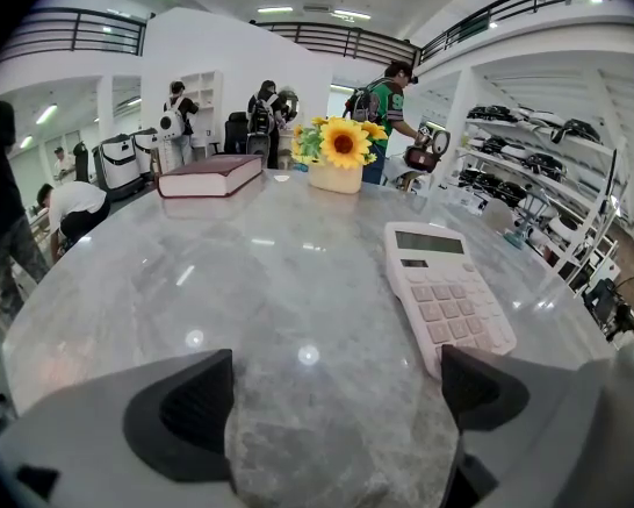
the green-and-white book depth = not in the image
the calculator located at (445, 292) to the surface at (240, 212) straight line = 28.0 centimeters
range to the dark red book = 27.4 centimeters
